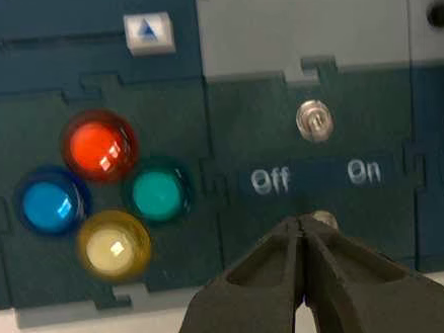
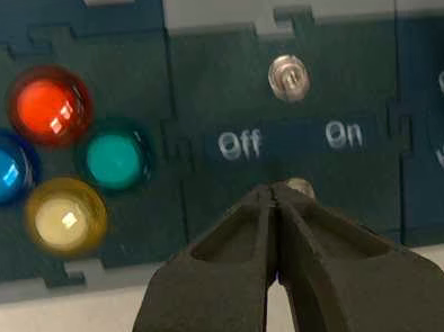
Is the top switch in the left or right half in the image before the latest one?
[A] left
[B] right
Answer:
[B] right
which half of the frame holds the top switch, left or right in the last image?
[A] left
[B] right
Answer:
[B] right
